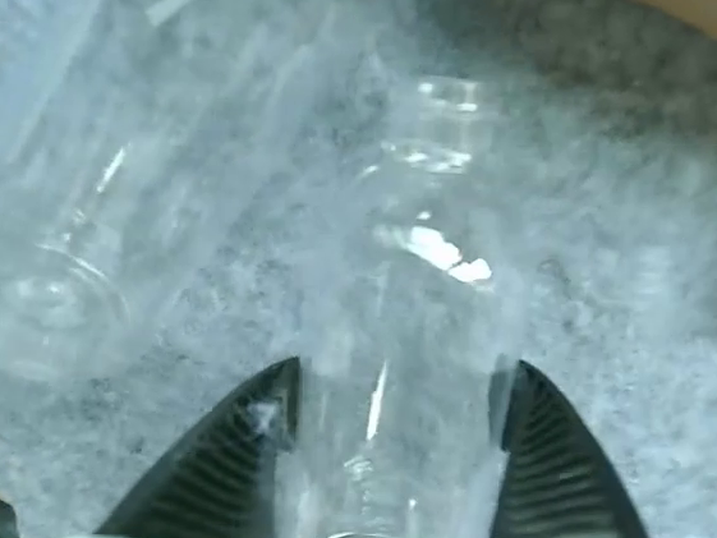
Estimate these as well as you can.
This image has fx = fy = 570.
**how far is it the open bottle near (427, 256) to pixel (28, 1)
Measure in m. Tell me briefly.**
Looks like 0.097m.

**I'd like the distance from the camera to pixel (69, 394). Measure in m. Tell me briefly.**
Maybe 0.145m.

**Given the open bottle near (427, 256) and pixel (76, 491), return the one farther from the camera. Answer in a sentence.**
My answer is pixel (76, 491).

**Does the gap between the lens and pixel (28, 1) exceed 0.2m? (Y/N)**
N

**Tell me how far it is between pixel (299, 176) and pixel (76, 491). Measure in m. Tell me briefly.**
About 0.102m.

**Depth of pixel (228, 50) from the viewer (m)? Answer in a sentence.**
Its depth is about 0.118m.

